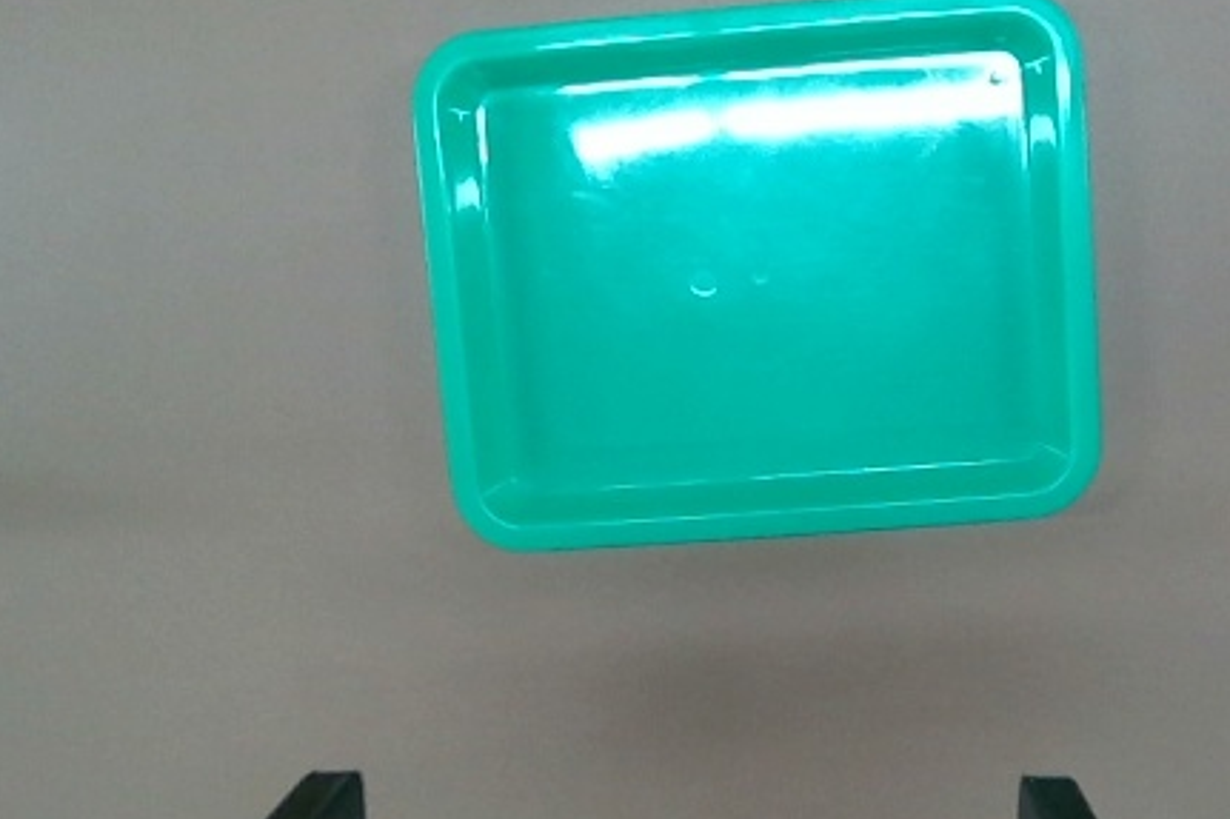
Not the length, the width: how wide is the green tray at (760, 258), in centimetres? 33.1 centimetres.
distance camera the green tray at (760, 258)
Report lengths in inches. 22.8 inches.
